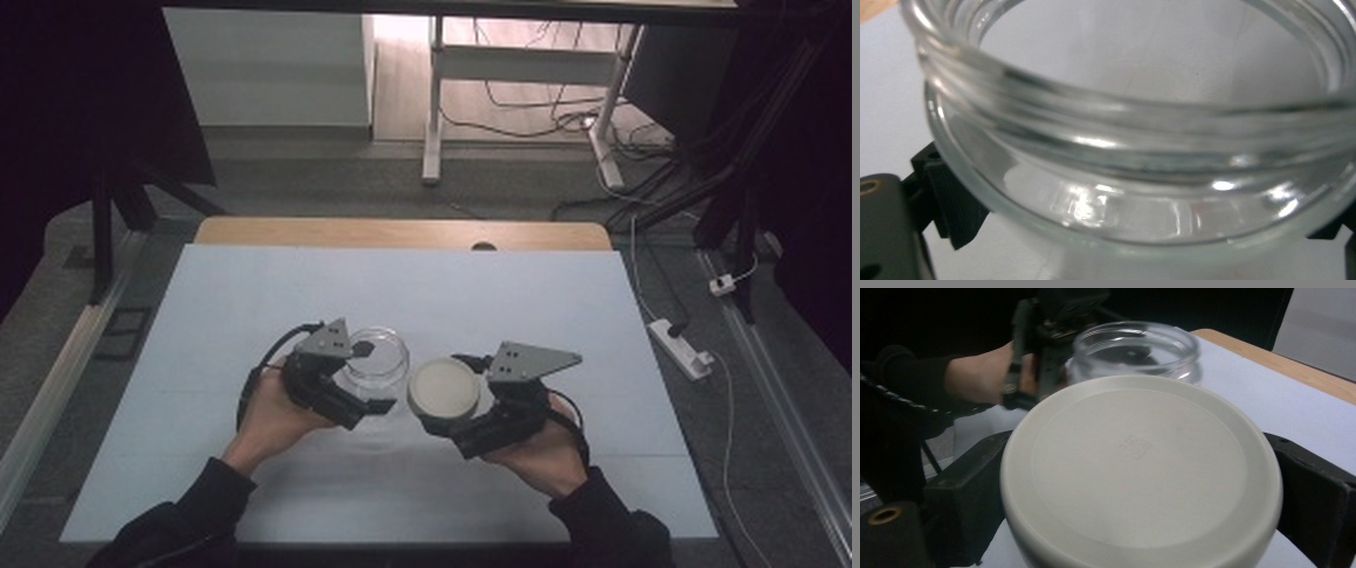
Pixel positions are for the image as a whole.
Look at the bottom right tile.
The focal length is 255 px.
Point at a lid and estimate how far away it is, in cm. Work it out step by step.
Position in the image: (1141, 468)
Endpoints: (1000, 471), (1279, 471)
Size in pixels = 1279 - 1000 = 279 px
Actual size ≈ 7.5 cm
Depth = focal length · actual size / size in pixels = 255 · 7.5 / 279 = 6.9 cm
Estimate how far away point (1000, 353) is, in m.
0.23
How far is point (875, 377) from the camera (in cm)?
25.2
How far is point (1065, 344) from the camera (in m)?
0.19
